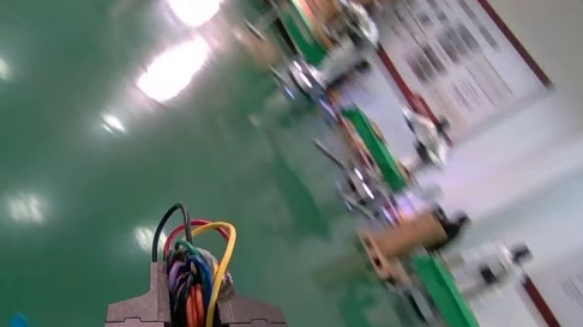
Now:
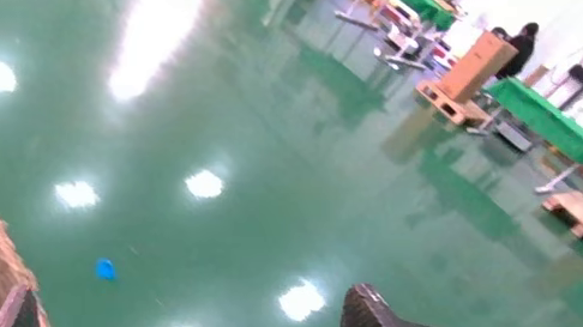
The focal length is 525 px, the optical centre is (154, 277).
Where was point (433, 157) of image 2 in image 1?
[352, 297]
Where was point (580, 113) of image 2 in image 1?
[478, 306]
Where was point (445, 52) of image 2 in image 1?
[394, 209]
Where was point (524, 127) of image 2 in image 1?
[432, 300]
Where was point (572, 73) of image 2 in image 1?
[481, 272]
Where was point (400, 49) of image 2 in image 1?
[356, 192]
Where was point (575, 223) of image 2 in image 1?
out of view
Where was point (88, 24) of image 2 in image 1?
[93, 76]
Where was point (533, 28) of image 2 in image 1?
[465, 220]
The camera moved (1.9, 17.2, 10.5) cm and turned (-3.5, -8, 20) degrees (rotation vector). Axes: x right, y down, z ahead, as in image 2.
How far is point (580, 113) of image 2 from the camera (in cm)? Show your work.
Same point in image 1: (478, 306)
Lens distortion: small
Corrected for the turn = (478, 306) rotated by (3.5, 8, -20) degrees = (573, 137)
Shift in y = 137 − 113 = 24 px
Pixels from centre = 137 − 277 = -140 px
Depth = (focal length × move down − pixels from centre × move ahead) / shift = (525 × 17.2 − (-140) × 10.5) / 24 = (9030 − (-1470)) / 24 = 10500 / 24 = 437.5 cm
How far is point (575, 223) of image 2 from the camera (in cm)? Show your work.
Same point in image 1: out of view, so can't triangulate
Depth ≈ 380.9 cm
